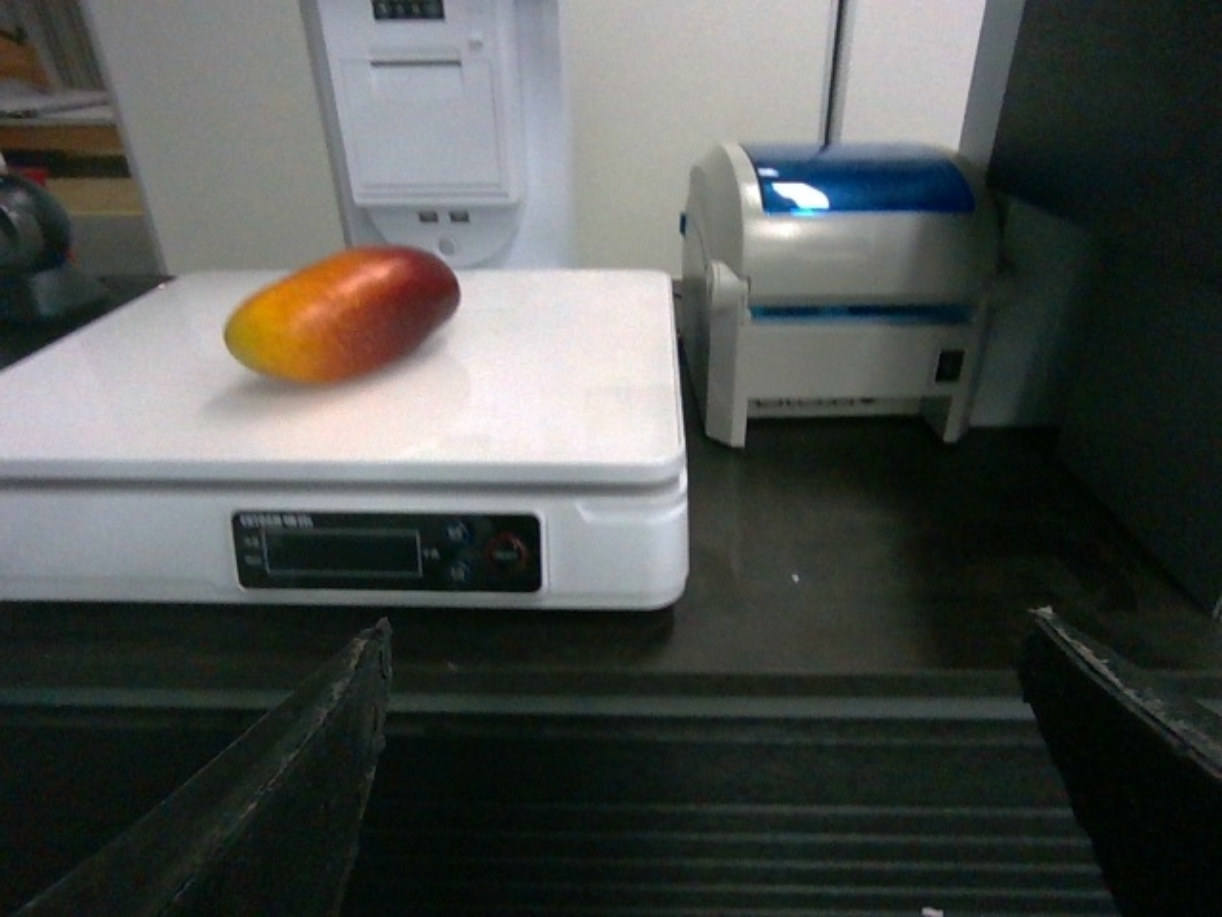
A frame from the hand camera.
The overall length of the dark red mango works out to 0.11 meters.
The estimated width of the dark red mango is 0.06 meters.
The image puts the dark red mango at a depth of 0.36 meters.
